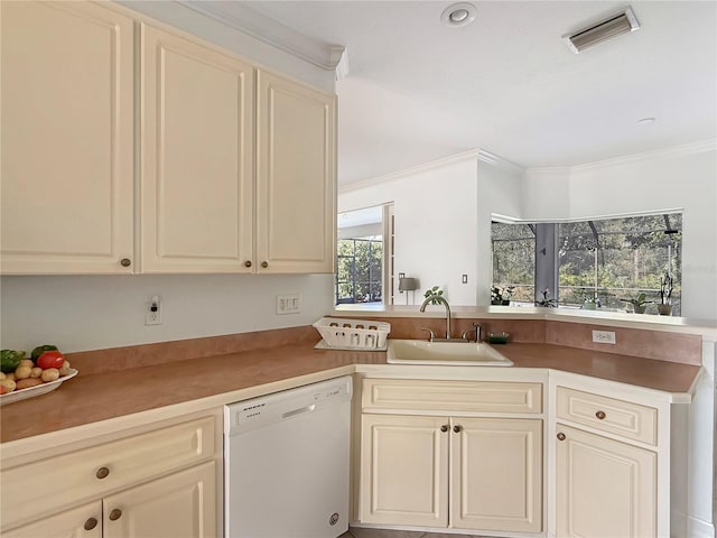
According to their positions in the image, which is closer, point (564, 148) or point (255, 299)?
point (255, 299)

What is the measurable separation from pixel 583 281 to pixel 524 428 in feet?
12.9

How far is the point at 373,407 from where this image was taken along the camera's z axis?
1.75 meters

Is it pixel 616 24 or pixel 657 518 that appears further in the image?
pixel 616 24

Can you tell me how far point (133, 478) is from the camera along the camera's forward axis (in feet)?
3.74

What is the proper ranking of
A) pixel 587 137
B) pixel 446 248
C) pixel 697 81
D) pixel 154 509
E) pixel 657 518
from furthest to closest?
pixel 446 248, pixel 587 137, pixel 697 81, pixel 657 518, pixel 154 509

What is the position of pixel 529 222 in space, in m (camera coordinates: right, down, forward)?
(2.31, -0.63, 5.10)

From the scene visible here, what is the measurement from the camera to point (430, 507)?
1.75 m

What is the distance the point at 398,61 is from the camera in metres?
2.36

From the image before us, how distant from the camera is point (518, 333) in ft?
7.47

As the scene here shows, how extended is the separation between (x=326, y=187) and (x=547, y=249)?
4123 mm

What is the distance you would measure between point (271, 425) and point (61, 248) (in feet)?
3.14

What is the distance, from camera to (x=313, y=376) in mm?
1582

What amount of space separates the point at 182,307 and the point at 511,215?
4210 millimetres

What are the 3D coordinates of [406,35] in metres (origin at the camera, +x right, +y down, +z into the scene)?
(0.26, -1.30, 2.10)

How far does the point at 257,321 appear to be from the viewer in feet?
6.84

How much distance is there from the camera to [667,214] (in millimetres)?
4270

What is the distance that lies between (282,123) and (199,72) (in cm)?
41

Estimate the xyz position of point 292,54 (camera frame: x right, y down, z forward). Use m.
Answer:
(-0.38, -1.23, 2.17)

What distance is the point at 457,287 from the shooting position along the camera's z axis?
14.9ft

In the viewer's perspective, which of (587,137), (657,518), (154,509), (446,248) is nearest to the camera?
(154,509)

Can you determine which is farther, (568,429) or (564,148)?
(564,148)

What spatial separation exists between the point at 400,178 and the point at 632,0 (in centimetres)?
349
